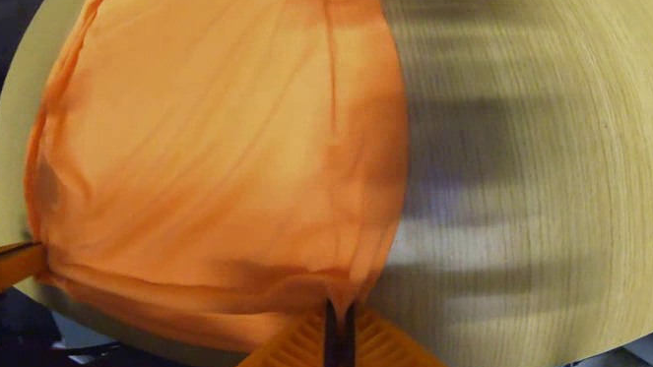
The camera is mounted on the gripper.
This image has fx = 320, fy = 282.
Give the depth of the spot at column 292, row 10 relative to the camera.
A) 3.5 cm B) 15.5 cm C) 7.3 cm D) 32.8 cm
B) 15.5 cm
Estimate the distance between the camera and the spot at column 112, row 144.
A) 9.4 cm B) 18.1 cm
B) 18.1 cm
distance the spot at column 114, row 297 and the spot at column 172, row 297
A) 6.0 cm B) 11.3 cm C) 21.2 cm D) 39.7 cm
A) 6.0 cm
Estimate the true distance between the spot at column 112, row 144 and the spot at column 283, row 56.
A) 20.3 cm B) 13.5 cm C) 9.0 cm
B) 13.5 cm
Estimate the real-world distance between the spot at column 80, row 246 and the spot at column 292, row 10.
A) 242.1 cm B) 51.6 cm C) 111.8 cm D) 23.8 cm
D) 23.8 cm
